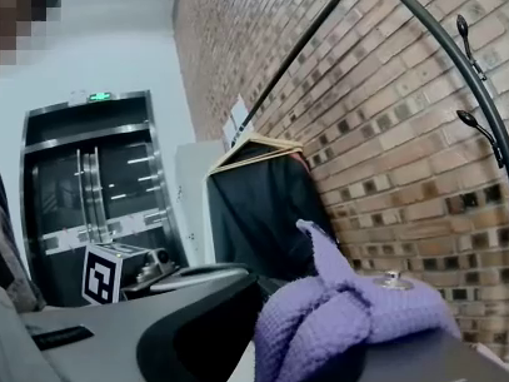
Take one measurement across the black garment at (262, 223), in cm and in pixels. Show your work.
True size ≈ 47.8 cm
Edge pixels: (212, 236), (323, 209)
Size in the image = √((323 - 212)² + (236 - 209)²) = 114 px
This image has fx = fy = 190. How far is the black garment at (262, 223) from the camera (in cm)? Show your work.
Distance from the camera = focal length × true size / size in the image = 190 × 47.8 / 114 = 79.7 cm
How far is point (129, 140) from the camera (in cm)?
221.2
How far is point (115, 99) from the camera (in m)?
2.15
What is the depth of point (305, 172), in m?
0.83
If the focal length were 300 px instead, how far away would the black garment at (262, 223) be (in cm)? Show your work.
Distance from the camera = focal length × true size / size in the image = 300 × 47.8 / 114 = 125.8 cm
